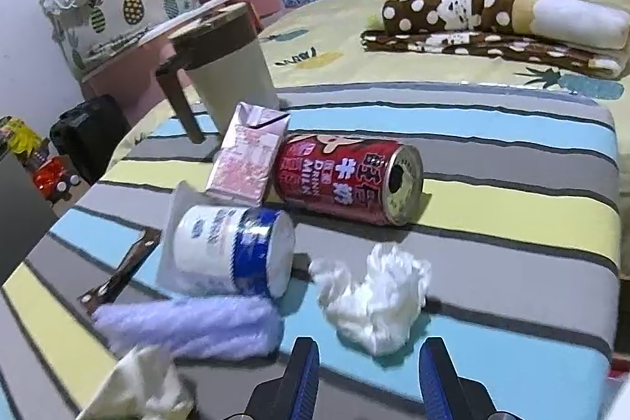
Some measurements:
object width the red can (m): 0.048
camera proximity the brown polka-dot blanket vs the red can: red can
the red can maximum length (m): 0.094
